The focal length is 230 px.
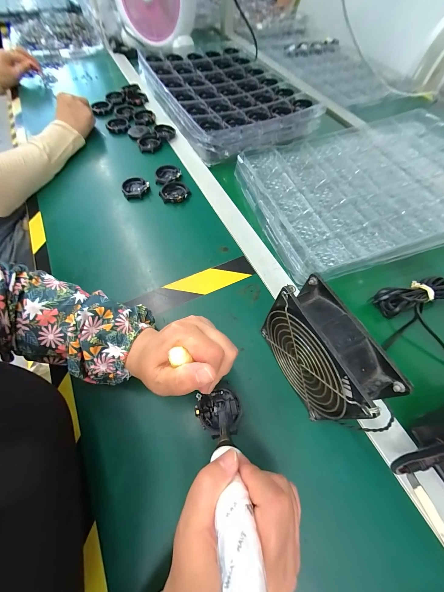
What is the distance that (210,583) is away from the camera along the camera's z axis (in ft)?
0.452

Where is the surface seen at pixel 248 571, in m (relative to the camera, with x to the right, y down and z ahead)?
(0.013, 0.132, 0.112)

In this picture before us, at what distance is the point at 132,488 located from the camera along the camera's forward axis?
0.760 ft

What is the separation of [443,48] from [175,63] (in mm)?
814

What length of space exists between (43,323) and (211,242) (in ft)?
0.831

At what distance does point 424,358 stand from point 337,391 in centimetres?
24.3

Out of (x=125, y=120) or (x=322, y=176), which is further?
(x=125, y=120)

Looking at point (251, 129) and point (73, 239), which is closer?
point (73, 239)

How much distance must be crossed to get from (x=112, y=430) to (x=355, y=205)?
0.497 metres

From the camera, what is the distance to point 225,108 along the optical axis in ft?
1.802

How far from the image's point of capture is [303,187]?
42.9 centimetres

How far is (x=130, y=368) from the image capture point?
0.748ft

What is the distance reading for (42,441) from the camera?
19.3cm

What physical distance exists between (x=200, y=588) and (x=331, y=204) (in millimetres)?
473

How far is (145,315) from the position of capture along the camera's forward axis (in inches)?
10.82

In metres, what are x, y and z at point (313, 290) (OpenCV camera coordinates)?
(0.088, -0.005, 0.224)

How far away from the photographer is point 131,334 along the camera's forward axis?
9.33 inches

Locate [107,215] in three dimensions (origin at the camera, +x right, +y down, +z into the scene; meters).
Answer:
(-0.209, -0.147, 0.426)

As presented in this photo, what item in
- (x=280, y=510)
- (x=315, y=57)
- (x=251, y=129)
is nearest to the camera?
(x=280, y=510)

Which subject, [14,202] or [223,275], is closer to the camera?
[223,275]

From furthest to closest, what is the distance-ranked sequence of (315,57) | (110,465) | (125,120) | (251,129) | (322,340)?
(315,57)
(125,120)
(251,129)
(110,465)
(322,340)

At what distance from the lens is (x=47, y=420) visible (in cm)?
19.8

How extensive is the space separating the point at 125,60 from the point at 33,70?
327 millimetres
